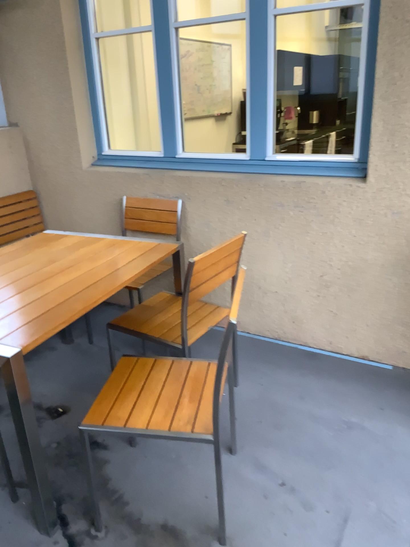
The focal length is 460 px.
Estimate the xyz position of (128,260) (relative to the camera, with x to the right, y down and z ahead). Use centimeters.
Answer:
(-35, -3, 212)

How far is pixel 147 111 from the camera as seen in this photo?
395cm

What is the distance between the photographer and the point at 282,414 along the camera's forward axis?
2180 mm

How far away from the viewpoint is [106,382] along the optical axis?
5.67 ft

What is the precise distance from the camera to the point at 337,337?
2.64 m

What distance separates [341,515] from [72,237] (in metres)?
1.83

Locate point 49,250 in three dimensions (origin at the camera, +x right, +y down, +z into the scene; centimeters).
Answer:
(-79, -9, 232)

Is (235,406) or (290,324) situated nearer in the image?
(235,406)

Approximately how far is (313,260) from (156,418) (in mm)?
1411

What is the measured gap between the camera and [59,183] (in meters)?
3.36

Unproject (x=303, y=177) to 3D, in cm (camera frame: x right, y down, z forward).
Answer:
(54, -49, 247)

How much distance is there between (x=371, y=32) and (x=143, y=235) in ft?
5.61

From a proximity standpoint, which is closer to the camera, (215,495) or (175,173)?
(215,495)

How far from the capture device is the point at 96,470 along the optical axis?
6.23ft

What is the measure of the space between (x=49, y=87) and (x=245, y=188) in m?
1.58

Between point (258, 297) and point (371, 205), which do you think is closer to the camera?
point (371, 205)

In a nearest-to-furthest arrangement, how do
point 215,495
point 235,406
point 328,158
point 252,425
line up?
1. point 215,495
2. point 252,425
3. point 235,406
4. point 328,158

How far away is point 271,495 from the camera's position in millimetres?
1740

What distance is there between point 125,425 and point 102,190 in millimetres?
2036

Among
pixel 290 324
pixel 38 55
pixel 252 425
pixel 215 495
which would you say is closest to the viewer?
pixel 215 495

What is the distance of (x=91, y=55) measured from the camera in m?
3.06

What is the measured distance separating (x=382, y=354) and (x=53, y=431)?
175cm

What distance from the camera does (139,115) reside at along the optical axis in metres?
3.95
